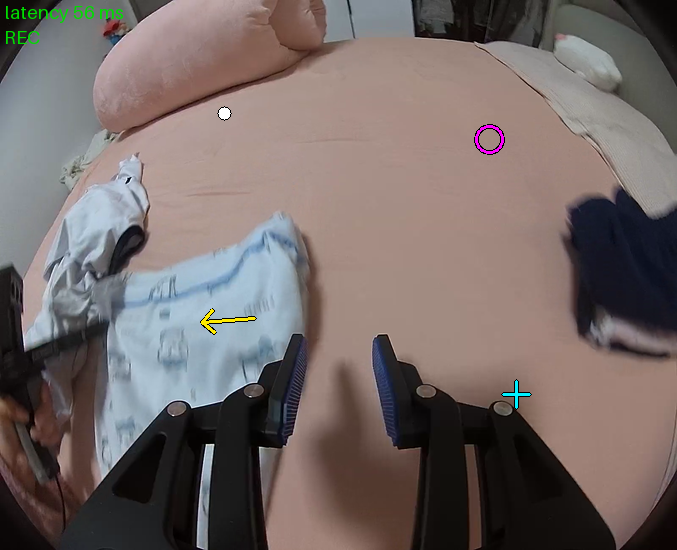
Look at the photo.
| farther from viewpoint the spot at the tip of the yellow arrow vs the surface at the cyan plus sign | the spot at the tip of the yellow arrow |
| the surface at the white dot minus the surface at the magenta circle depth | 16.5 centimeters |
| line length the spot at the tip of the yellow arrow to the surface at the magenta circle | 35.9 centimeters |
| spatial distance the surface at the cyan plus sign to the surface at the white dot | 60.0 centimeters |
